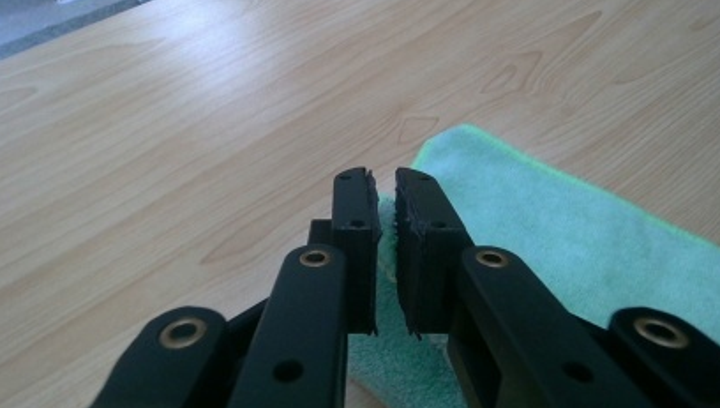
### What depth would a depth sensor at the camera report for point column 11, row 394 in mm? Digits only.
158

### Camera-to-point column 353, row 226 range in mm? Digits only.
91

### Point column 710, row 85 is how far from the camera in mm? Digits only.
252

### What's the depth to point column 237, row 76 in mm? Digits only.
250

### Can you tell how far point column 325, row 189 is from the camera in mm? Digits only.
209

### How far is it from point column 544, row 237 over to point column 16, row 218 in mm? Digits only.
275

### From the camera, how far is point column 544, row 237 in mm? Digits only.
197

